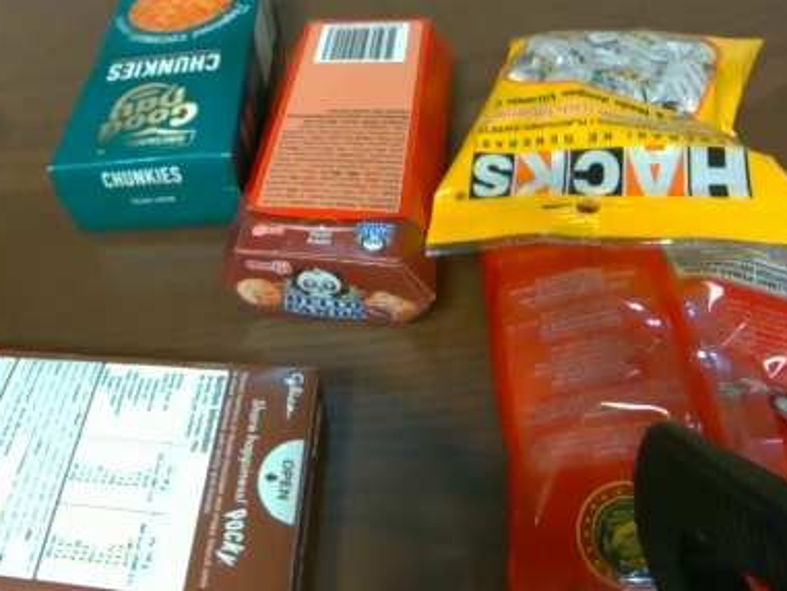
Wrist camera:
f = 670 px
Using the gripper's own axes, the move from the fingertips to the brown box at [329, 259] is 0.01m right, 0.03m down and 0.14m forward.
